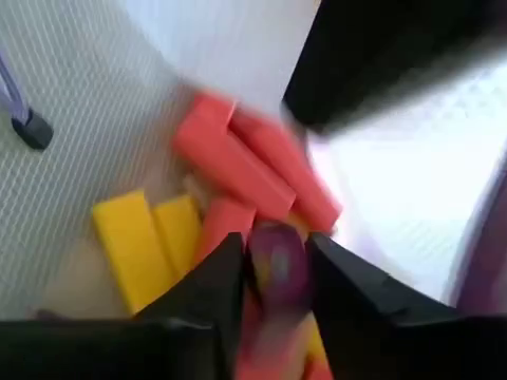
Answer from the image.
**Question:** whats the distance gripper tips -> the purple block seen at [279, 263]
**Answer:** 0.7 in

